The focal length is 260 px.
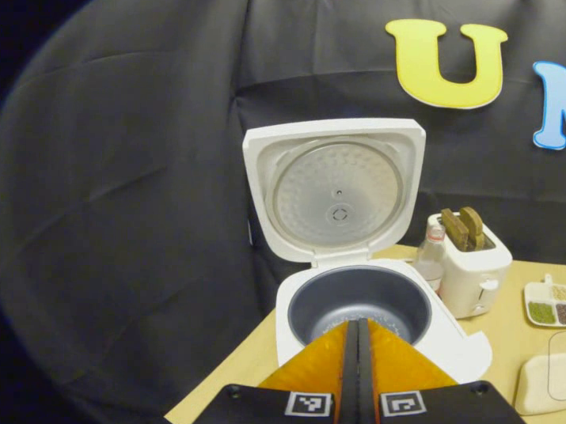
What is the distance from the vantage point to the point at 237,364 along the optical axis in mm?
412

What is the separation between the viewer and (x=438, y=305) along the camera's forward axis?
29.2 centimetres

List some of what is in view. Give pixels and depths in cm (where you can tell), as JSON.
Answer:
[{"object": "open rice cooker", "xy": [356, 295], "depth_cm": 43.1}, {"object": "rice tray", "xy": [557, 381]}, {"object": "desk", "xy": [529, 335], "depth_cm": 26.3}, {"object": "divided dish", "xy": [552, 304], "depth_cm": 28.5}]

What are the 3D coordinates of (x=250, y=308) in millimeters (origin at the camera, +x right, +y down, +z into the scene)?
(-153, 437, 960)

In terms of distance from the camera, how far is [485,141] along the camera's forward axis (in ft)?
1.64

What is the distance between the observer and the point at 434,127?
1.863ft

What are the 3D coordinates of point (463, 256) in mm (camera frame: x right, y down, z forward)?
(319, 95, 364)

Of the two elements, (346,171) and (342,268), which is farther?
(342,268)

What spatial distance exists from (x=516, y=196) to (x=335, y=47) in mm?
757

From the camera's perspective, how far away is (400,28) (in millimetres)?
483

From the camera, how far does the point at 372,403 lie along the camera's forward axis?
59 mm

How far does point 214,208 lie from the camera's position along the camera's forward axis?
2.681ft

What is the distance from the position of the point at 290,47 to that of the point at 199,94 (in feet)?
1.11

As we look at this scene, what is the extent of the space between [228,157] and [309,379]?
2.728 ft

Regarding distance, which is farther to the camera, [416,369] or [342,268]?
[342,268]

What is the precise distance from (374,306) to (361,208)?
0.22 m

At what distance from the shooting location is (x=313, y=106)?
2.375 ft
